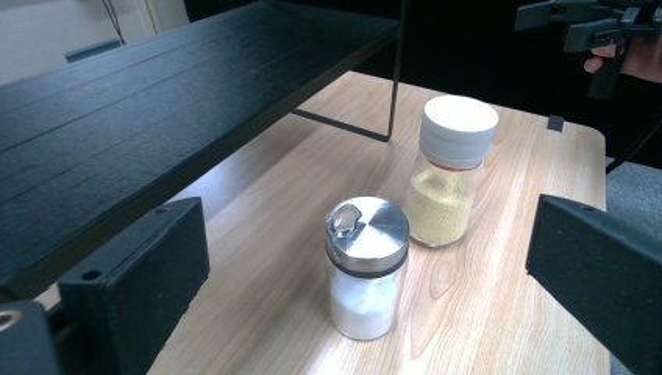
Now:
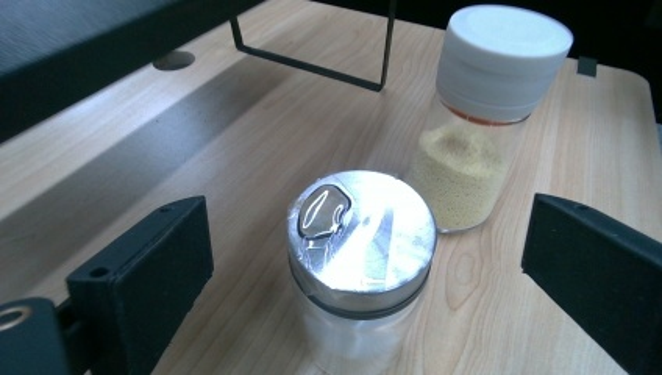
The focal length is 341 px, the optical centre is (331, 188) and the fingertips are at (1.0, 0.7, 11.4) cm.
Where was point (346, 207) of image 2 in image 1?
[359, 216]
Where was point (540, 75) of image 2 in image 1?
[479, 141]
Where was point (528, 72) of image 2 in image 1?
[470, 139]
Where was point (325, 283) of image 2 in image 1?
[347, 254]
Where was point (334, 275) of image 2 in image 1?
[352, 251]
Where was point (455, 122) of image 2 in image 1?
[434, 168]
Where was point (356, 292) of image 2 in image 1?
[363, 259]
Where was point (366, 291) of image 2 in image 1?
[369, 258]
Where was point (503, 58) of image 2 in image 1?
[453, 131]
